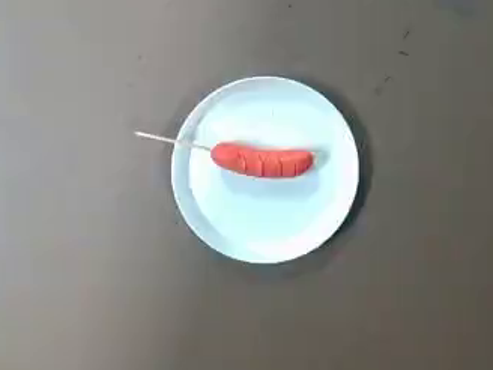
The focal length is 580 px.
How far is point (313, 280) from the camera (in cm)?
60.7
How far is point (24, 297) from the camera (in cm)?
62.4
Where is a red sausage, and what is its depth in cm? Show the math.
Pixel: (250, 160)
Edges: (212, 156), (312, 166)
Size in pixels = sqrt((312 - 212)^2 + (166 - 156)^2) = 100 px
True size ≈ 9.7 cm
Depth = focal length * true size / size in pixels = 580 * 9.7 / 100 = 56.3 cm
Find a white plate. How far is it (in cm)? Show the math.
Pixel: (254, 220)
Edges: (265, 77), (265, 262)
Size in pixels = 262 - 77 = 185 px
True size ≈ 18.3 cm
Depth = focal length * true size / size in pixels = 580 * 18.3 / 185 = 57.4 cm
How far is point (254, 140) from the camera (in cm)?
58.1
